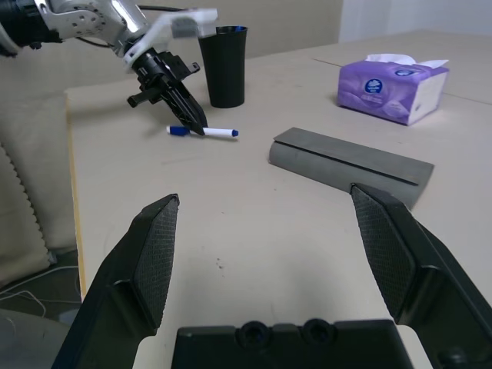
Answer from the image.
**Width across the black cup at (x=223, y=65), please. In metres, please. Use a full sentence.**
Measured across, the black cup at (x=223, y=65) comes to 0.064 m.

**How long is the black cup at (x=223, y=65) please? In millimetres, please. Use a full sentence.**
Along its longest axis, the black cup at (x=223, y=65) measures 131 mm.

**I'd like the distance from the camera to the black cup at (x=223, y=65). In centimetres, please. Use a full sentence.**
The black cup at (x=223, y=65) lies at roughly 47.0 cm from the camera.

